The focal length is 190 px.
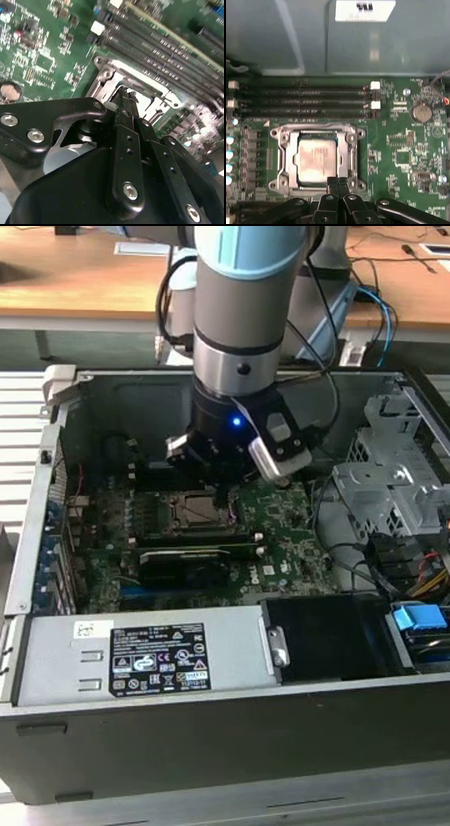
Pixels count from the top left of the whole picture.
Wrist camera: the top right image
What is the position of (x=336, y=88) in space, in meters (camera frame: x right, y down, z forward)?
(-0.002, -0.026, 0.205)

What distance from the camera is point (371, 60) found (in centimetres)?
17.0

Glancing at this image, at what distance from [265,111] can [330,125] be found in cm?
7.3

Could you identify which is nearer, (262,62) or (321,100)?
(262,62)

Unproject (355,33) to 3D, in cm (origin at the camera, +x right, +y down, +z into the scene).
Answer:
(1.1, -5.2, 12.4)

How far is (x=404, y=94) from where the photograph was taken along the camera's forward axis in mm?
212

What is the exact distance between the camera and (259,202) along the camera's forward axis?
0.609ft

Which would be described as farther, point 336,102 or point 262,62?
point 336,102

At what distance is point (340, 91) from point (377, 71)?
45 mm

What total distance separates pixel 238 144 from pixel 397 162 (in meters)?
0.173

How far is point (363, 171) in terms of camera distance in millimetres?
199

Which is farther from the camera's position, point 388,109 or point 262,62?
point 388,109

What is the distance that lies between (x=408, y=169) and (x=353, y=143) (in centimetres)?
6.7

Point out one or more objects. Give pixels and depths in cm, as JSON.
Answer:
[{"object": "coin battery", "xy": [420, 112], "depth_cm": 20.5}, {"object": "silver cpu cover", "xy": [285, 161], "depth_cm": 19.0}]

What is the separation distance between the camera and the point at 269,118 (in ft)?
0.649

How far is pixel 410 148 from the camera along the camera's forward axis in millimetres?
206

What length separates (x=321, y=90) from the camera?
0.204m

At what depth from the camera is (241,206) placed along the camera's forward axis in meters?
0.181
